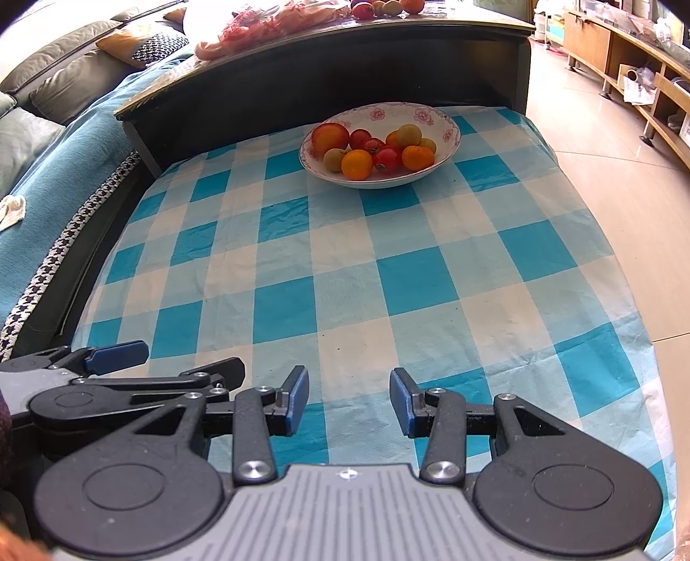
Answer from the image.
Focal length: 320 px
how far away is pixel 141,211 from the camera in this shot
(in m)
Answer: About 0.397 m.
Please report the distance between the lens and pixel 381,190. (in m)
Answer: About 0.317 m.
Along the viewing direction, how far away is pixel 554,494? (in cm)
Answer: About 4.3 cm.
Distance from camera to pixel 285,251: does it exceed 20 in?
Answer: No.
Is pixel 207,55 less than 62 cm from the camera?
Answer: Yes.
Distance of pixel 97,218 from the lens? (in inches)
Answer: About 15.4 in.
